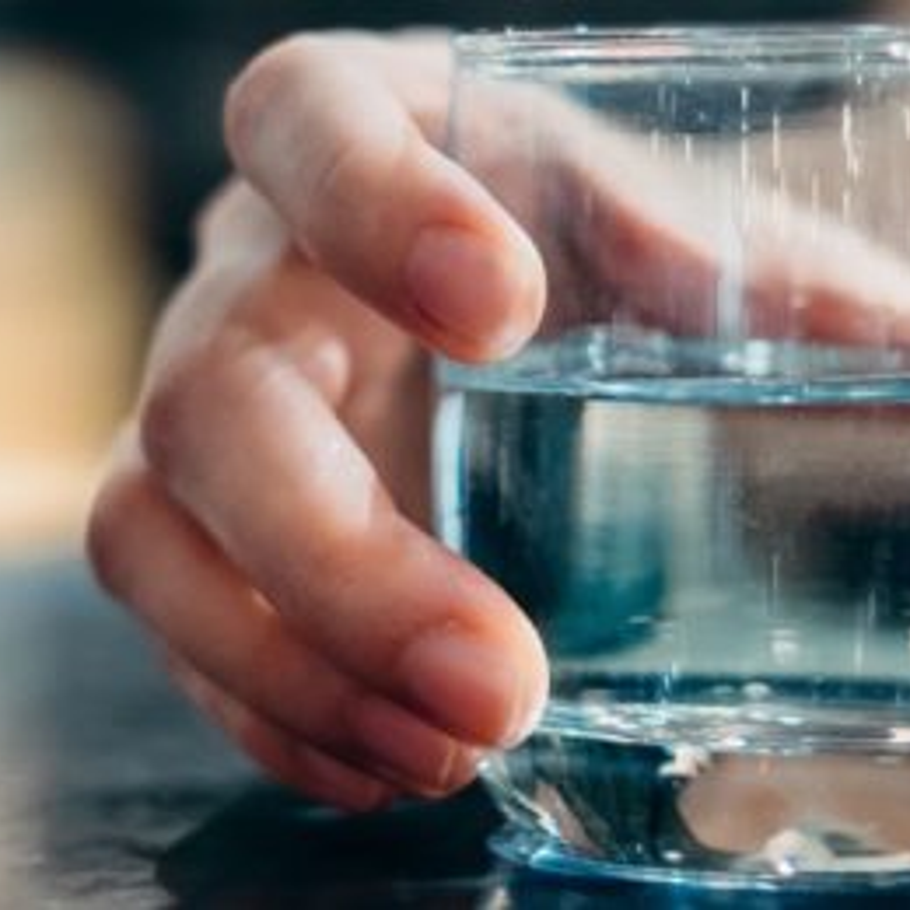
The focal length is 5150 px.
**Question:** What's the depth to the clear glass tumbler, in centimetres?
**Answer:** It's 52.9 centimeters away.

